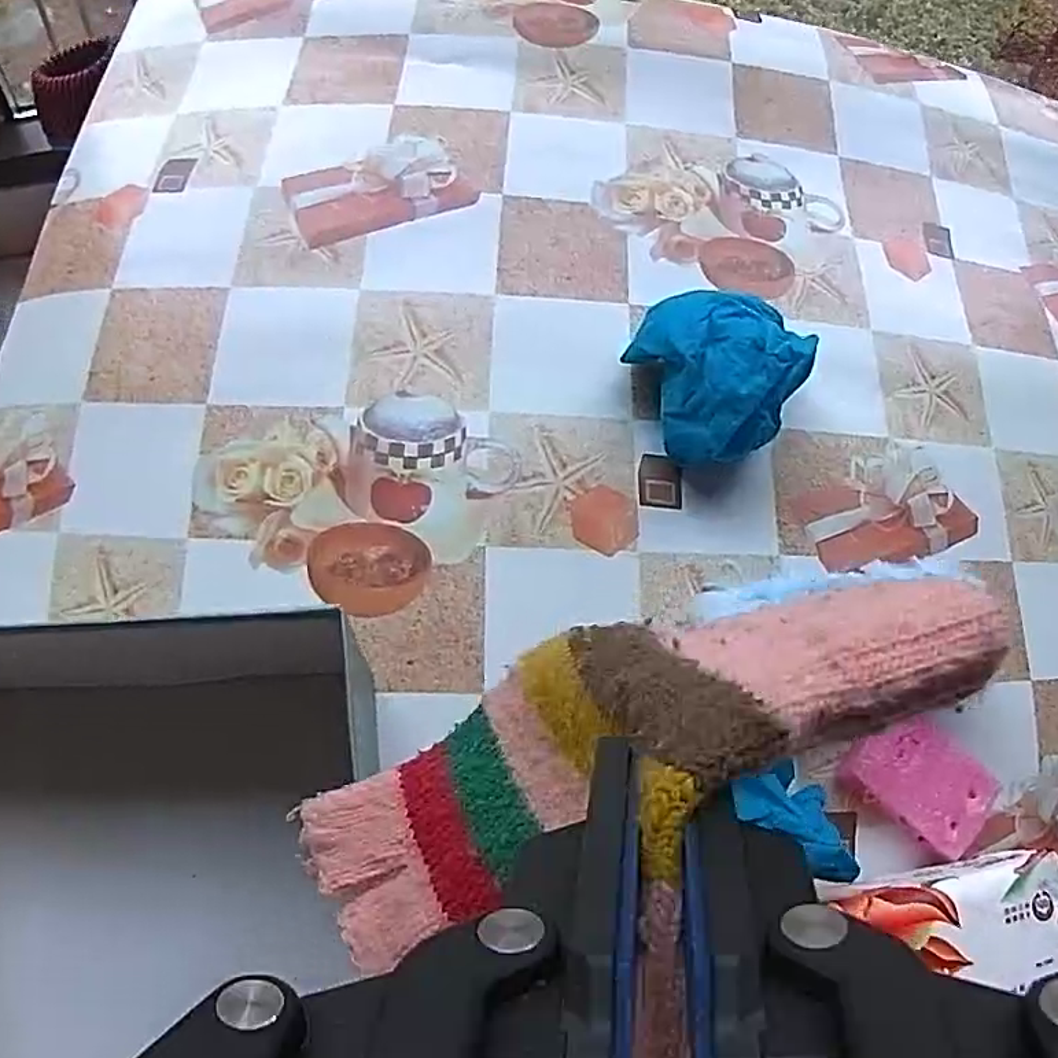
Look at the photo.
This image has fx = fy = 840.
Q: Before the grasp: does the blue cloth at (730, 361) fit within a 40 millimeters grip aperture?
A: no
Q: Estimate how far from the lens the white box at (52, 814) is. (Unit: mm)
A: approximately 268 millimeters
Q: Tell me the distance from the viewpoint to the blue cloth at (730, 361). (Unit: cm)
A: approximately 34.5 centimeters
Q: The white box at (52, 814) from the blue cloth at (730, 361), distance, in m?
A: approximately 0.343 meters
